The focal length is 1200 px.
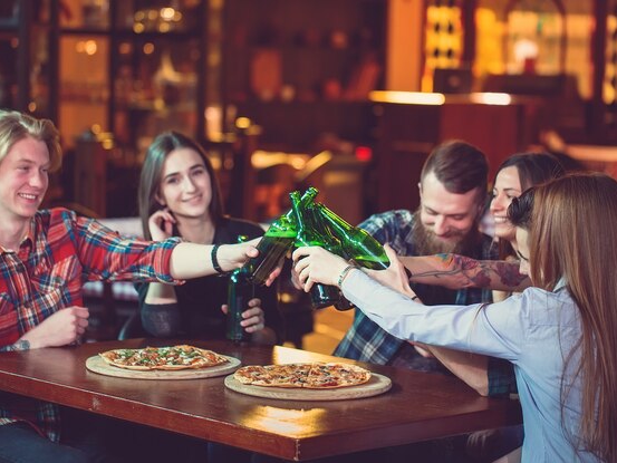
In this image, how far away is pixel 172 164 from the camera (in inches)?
140

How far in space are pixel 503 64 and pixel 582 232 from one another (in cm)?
876

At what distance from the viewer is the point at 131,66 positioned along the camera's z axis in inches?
278

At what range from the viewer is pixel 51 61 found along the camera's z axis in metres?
5.89

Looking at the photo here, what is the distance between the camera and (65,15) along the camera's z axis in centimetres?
652

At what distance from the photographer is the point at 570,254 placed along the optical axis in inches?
93.8

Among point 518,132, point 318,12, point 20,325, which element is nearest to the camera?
point 20,325

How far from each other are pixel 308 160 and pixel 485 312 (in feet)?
23.3

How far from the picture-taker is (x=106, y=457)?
107 inches

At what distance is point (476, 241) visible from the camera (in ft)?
11.2

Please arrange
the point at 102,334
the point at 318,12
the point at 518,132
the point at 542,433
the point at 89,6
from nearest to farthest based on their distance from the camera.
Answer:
the point at 542,433 < the point at 102,334 < the point at 89,6 < the point at 518,132 < the point at 318,12

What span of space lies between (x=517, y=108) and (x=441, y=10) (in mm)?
2776

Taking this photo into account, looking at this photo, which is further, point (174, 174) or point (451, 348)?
point (174, 174)

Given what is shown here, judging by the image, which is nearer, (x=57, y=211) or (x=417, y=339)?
(x=417, y=339)

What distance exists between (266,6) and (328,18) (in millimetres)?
664

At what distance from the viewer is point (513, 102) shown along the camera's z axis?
822cm

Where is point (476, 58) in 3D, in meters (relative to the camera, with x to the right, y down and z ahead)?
(1.51, -1.55, 10.76)

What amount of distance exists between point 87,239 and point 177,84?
13.7 feet

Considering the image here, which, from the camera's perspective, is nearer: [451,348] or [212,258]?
[451,348]

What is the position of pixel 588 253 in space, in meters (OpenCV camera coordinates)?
(0.55, 0.04, 2.38)

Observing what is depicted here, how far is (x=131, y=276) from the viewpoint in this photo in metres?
3.25

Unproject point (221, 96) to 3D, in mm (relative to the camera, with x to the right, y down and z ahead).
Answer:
(-558, -865, 7693)

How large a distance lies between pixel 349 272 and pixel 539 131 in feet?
19.8
